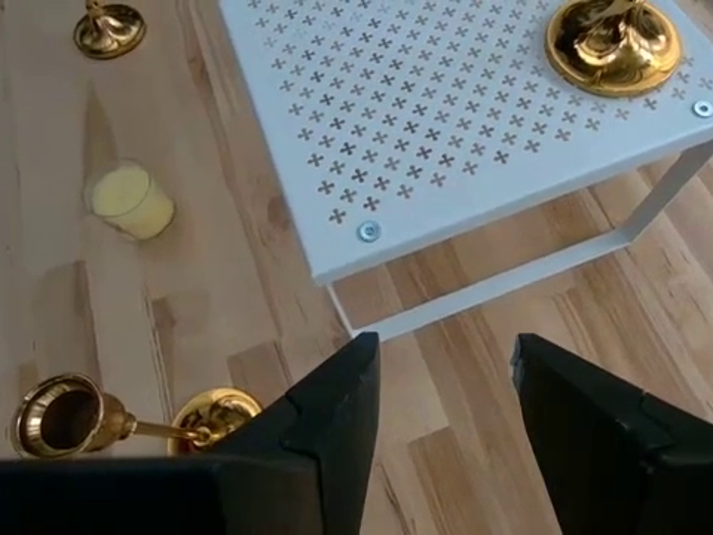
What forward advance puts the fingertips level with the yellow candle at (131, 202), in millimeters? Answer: Roughly 251 mm
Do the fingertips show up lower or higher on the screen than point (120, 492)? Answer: Higher
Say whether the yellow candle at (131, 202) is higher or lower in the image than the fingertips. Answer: Higher
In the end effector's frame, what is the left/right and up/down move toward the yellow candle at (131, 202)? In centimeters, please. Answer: 21.5 cm to the left, 2.2 cm down
